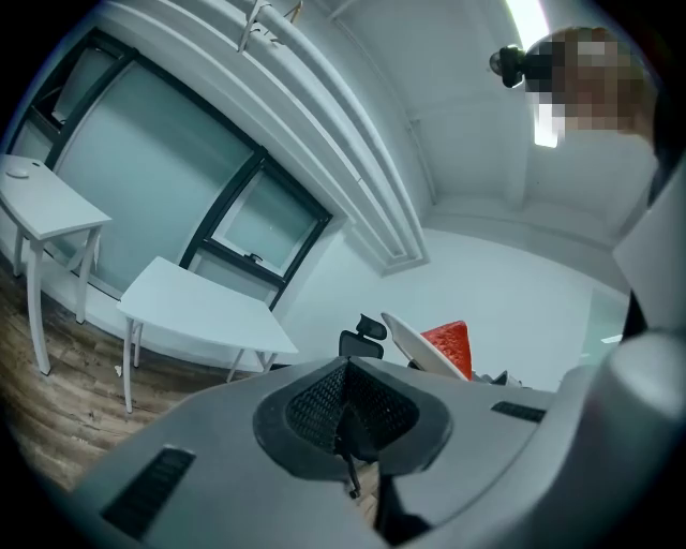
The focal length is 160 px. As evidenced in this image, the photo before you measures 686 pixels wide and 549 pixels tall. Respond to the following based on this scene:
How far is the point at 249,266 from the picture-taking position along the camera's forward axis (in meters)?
1.30

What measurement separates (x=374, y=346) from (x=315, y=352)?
0.79 meters

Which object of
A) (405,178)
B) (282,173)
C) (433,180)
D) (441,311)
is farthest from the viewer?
(433,180)

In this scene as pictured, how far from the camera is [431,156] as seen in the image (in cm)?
169.9

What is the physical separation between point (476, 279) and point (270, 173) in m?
2.23

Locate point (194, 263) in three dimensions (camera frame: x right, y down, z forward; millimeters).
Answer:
(-1223, -97, 1041)

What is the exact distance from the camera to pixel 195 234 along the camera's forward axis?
3.054 ft

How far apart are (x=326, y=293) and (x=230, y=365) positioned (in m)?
1.12

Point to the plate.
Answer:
(414, 345)

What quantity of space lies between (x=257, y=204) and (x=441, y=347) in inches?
60.50

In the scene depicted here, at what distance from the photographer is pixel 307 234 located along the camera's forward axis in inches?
63.50

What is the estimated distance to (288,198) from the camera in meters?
1.38

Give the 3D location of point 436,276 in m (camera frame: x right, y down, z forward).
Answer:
(1.065, 0.012, 1.717)

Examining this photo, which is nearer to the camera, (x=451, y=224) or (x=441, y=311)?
(x=441, y=311)

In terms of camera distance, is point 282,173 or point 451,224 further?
point 451,224

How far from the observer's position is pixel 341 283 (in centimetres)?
173.2

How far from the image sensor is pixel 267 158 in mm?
1086

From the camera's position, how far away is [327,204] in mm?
1476
